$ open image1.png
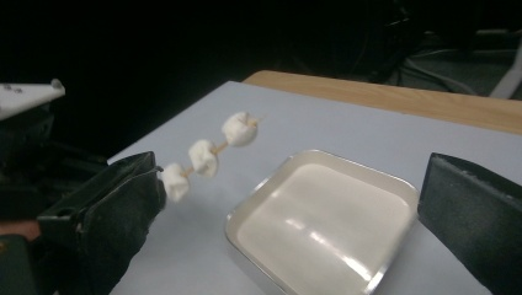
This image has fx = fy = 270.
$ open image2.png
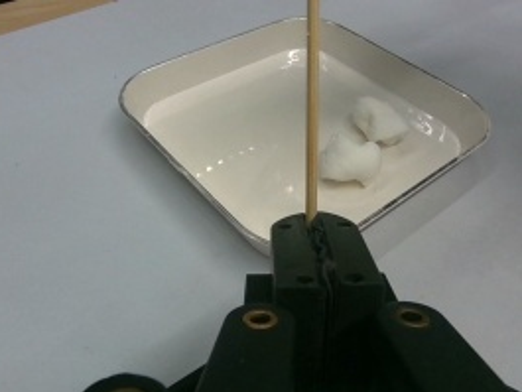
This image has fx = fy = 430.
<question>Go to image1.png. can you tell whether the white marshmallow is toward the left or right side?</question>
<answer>Left.</answer>
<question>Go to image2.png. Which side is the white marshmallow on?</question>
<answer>Right.</answer>
